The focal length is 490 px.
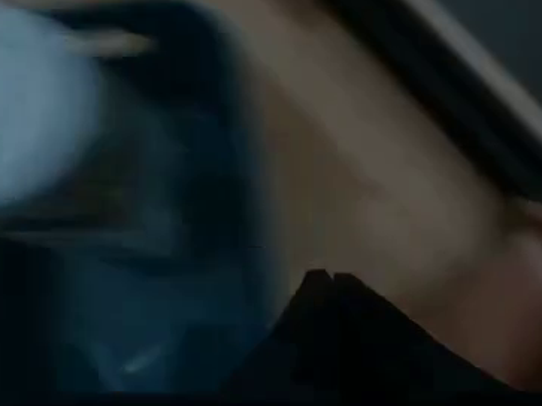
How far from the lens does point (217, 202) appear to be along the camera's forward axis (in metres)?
0.194

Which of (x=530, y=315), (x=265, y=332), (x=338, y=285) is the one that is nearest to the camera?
(x=338, y=285)

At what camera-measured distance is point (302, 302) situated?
0.088 m

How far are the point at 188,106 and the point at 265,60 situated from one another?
45mm

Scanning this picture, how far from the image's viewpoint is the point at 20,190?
9.3cm

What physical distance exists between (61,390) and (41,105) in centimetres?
13.0

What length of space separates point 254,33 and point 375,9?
2.14 inches

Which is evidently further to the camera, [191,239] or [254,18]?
[254,18]

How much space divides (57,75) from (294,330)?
66 mm

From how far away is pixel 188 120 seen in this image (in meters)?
0.198

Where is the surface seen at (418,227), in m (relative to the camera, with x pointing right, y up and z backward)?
(0.060, -0.010, -0.196)

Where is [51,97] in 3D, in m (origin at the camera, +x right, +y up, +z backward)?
(-0.042, 0.020, -0.095)

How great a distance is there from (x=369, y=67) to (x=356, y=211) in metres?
0.065

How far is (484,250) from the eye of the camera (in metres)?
0.192

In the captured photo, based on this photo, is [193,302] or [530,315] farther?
[193,302]

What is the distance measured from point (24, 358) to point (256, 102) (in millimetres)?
134

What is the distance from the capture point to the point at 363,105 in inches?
8.26

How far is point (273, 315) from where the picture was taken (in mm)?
187

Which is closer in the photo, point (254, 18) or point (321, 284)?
point (321, 284)

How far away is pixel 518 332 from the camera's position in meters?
0.161

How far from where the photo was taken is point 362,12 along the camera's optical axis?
21.3cm

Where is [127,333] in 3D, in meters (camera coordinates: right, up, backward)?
(-0.055, -0.050, -0.189)

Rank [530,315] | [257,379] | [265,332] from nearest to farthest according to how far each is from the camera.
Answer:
[257,379]
[530,315]
[265,332]
